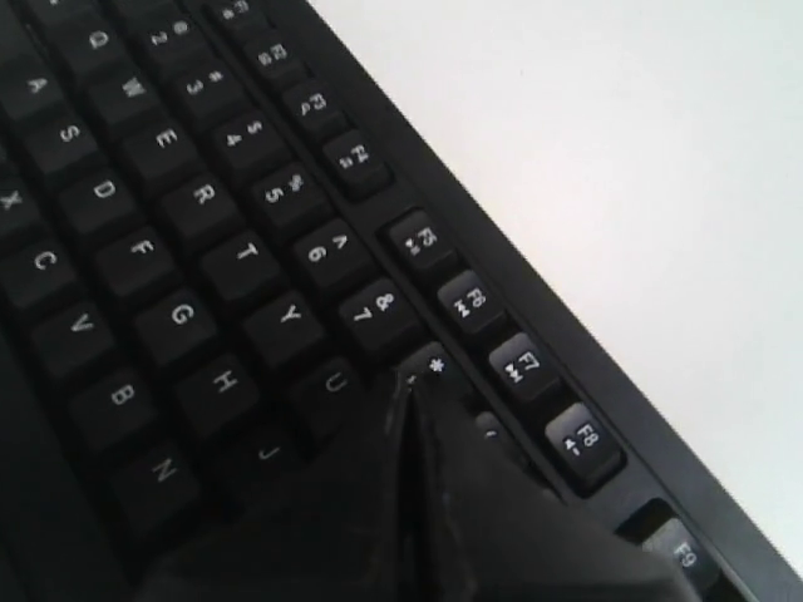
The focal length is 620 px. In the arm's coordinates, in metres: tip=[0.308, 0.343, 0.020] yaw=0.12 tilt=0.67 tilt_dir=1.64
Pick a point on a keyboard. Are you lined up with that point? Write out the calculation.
Keyboard: pixel (239, 241)
Where the gripper would land if lowered vertically: (404, 452)
Gap right in the image ≈ -0.039 m
Gap up in the image ≈ 0.047 m
Image right, in the arm's axes = (cos(yaw), sin(yaw)) = (cos(0.12), sin(0.12)) = (0.993, 0.120)
Image up, in the arm's axes = (-sin(yaw), cos(yaw)) = (-0.120, 0.993)
Move = gap right × image right + gap up × image up = -0.039 × (0.993, 0.120) + 0.047 × (-0.120, 0.993) = (-0.044, 0.042) m
New position = tip + move = (0.308, 0.343) + (-0.044, 0.042) = (0.264, 0.385) m
Distance to move = √((-0.044)² + 0.042²) = 0.061 m
Lined up (within 0.02 m)? 0.061 ≥ 0.02, so no
